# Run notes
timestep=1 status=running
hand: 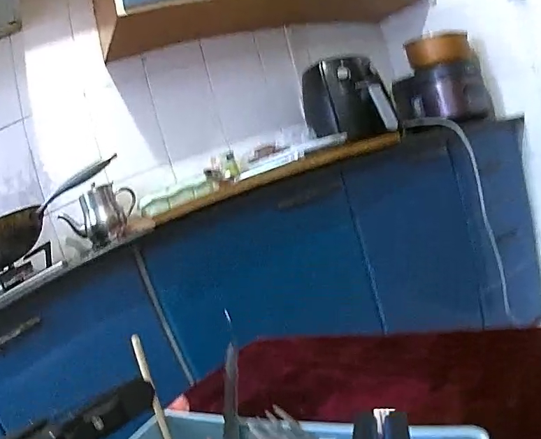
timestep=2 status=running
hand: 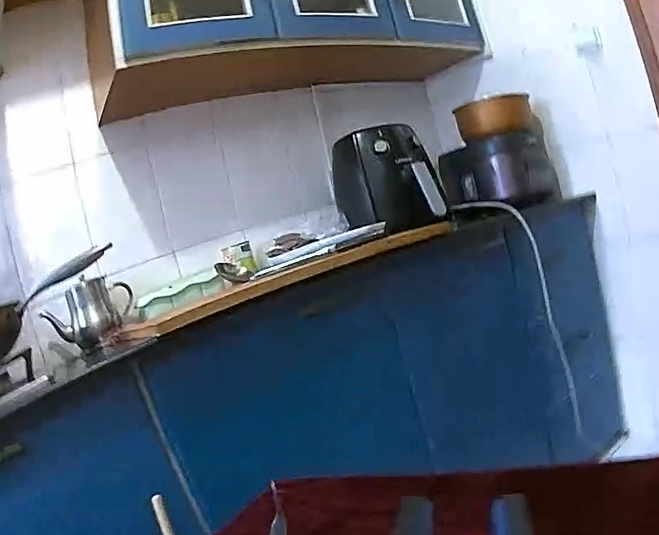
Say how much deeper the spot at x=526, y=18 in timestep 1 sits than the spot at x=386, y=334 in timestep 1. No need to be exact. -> 667 mm
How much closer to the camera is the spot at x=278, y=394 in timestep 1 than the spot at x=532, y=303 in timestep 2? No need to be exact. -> 780 mm
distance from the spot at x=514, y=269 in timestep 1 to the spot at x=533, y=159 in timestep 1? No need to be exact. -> 399 mm
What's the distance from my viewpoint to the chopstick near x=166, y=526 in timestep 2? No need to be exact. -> 229 mm
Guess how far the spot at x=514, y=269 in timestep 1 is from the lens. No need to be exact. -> 1243 mm
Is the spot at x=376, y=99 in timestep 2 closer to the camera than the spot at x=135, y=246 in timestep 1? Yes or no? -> no
